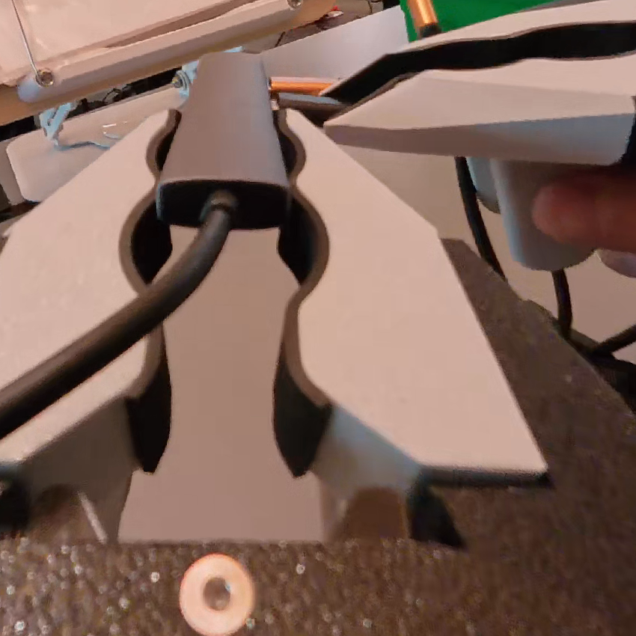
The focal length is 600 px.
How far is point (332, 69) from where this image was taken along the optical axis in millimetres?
578

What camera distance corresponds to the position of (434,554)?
2.40 inches

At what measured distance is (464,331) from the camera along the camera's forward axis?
0.086 m

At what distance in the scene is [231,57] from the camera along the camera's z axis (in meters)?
0.156

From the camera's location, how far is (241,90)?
0.132m

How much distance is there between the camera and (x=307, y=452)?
0.080 metres

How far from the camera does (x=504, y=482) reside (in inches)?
2.85

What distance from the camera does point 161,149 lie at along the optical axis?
112mm

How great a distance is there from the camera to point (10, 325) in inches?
3.01
